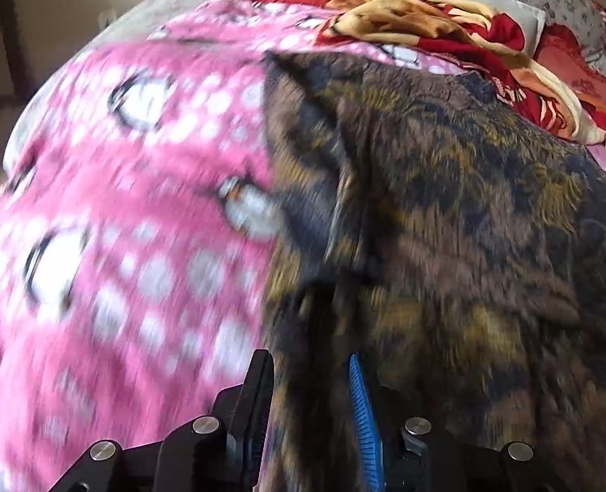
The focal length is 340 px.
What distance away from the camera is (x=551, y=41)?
2.032 feet

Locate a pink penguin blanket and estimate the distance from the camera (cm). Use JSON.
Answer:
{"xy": [120, 250], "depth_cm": 16.0}

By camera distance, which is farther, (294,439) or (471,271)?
(471,271)

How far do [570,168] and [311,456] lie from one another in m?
0.316

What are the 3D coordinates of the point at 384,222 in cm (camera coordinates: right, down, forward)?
(4.5, -1.3, 18.5)

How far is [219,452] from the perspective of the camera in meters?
0.068

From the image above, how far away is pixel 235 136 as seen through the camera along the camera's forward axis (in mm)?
221

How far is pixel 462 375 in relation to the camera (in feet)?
0.499

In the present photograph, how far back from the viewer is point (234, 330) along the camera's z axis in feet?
0.531

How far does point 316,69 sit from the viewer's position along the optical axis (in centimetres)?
22.3

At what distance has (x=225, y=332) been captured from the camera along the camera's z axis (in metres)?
0.160

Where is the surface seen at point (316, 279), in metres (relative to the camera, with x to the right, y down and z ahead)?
(0.007, 0.016, 0.165)

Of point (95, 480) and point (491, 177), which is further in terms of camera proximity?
point (491, 177)

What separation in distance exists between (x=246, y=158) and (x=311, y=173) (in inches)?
2.15

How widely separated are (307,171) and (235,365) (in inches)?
4.27

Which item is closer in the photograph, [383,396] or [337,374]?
[383,396]

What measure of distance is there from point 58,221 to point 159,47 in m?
0.175

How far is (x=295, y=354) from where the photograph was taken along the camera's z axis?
0.147 metres
